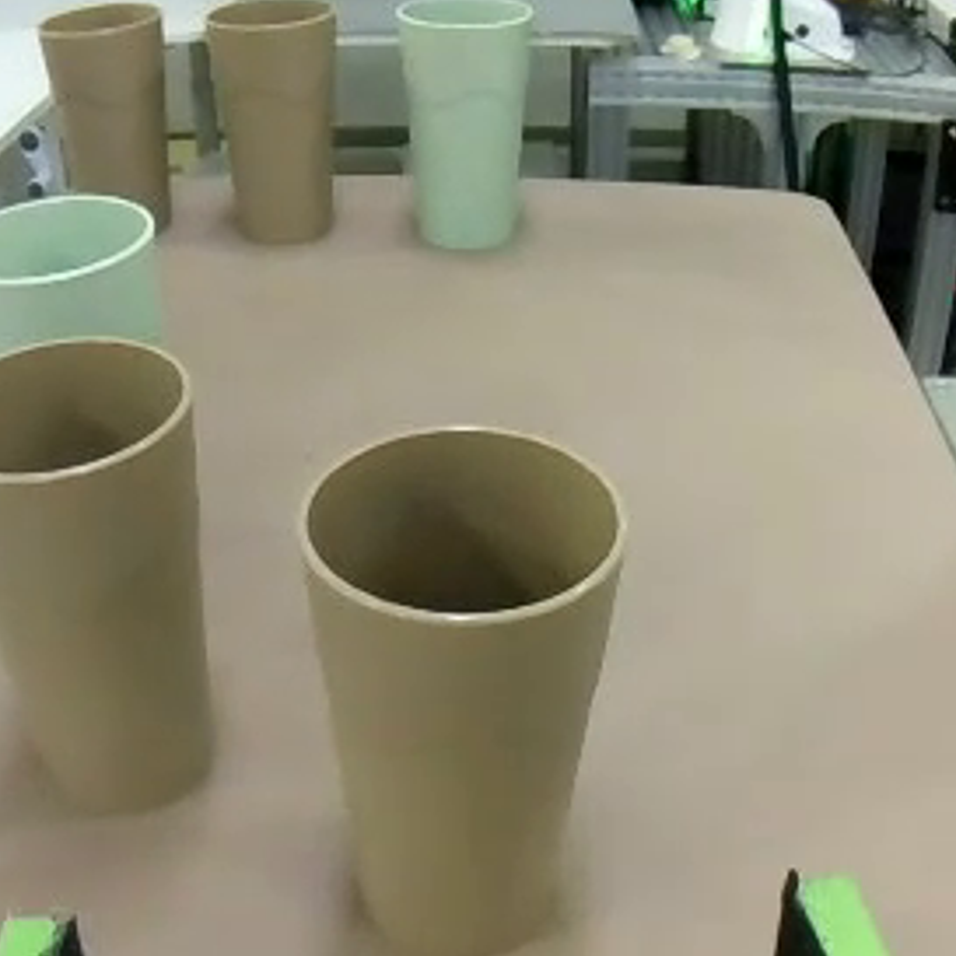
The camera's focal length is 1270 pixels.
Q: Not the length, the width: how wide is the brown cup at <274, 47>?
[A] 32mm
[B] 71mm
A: B
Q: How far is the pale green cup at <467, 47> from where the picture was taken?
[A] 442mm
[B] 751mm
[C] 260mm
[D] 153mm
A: B
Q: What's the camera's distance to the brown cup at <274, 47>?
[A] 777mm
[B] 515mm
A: A
